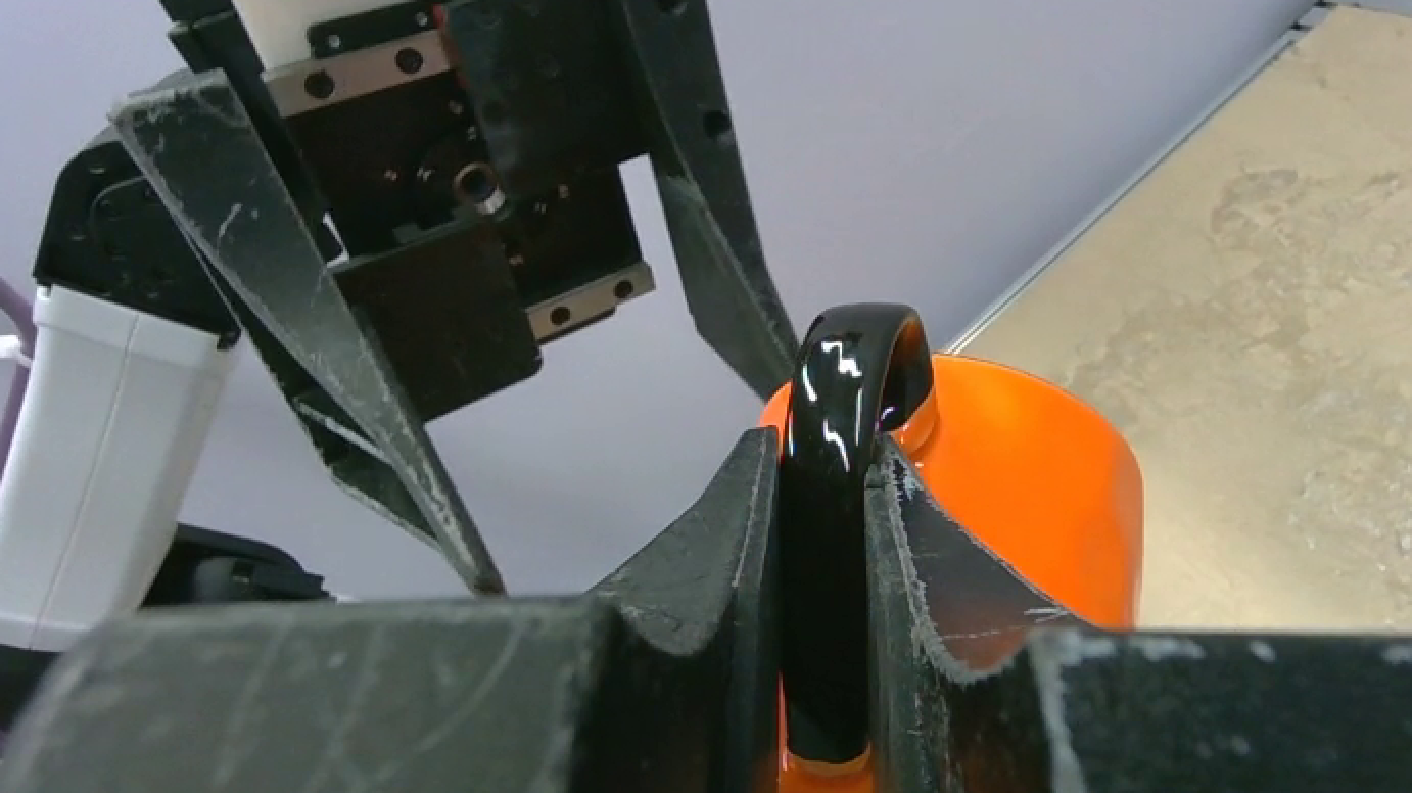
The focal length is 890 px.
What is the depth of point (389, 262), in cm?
21.5
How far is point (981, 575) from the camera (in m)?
0.09
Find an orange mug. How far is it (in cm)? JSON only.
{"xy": [1024, 462], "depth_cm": 16.1}
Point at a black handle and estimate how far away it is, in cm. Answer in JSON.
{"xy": [863, 368], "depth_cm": 13.1}
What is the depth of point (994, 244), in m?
0.82
